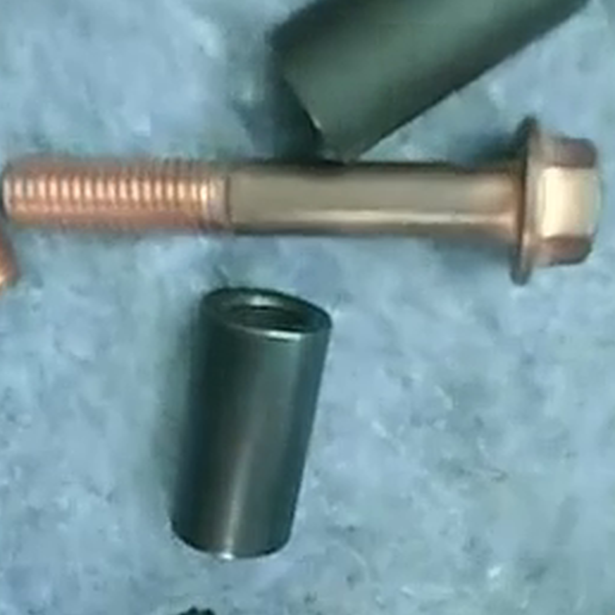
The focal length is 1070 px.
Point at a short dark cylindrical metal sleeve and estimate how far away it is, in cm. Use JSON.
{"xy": [261, 342], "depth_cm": 13.6}
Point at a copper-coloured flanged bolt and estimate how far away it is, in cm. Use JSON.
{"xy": [532, 203], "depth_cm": 12.9}
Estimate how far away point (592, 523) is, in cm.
16.2
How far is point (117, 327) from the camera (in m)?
0.151
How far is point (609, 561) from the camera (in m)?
0.165
